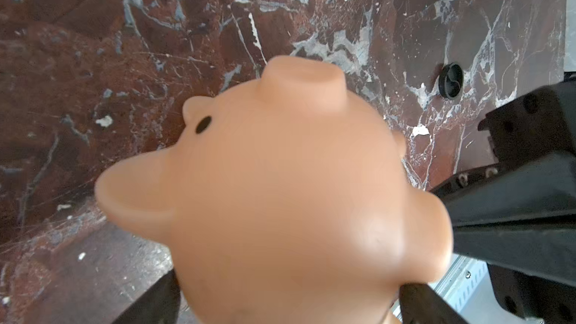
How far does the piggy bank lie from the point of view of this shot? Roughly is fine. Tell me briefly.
Approximately 0.07 m.
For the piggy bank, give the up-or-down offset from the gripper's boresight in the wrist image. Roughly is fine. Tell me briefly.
Estimate: 0.04 m up.
